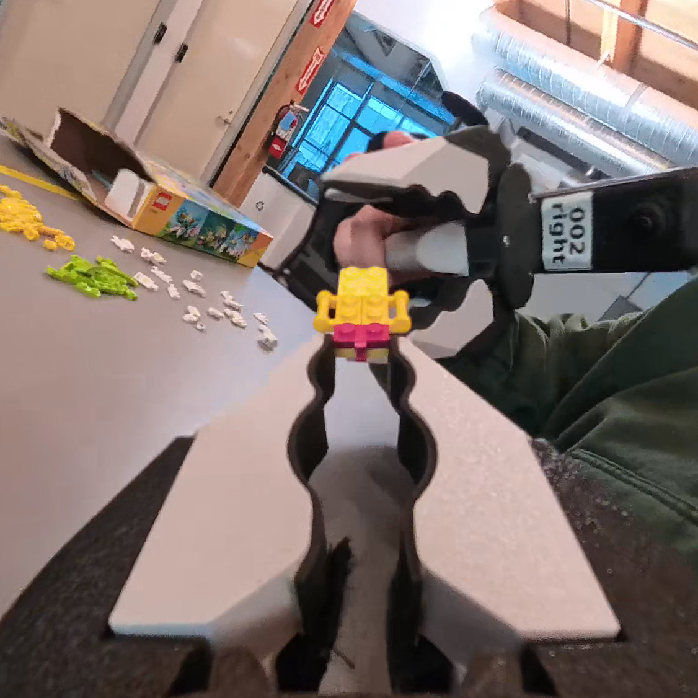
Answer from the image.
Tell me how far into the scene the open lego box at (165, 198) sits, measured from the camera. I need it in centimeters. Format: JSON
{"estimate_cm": 61.8}
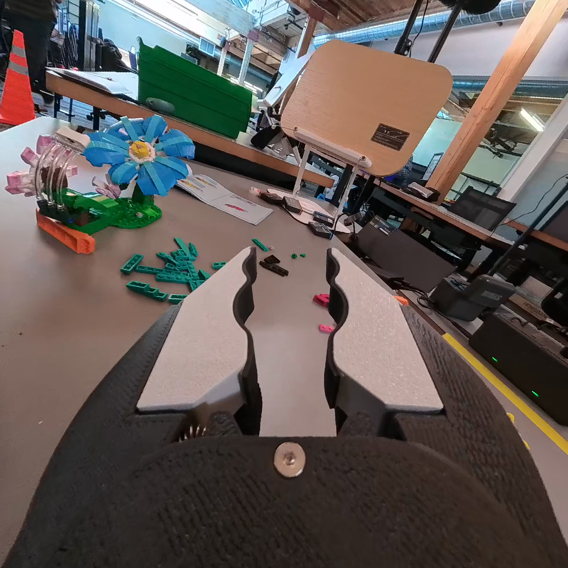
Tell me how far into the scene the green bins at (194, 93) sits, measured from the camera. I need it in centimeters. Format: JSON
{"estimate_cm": 68.5}
